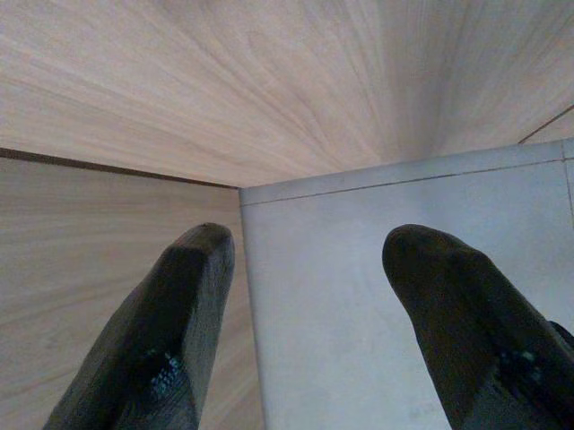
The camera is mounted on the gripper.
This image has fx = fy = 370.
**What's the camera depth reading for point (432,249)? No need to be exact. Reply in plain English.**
8 centimeters from the camera.

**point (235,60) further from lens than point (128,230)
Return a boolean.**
false

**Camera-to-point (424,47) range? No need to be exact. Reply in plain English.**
Close to 20 centimeters.

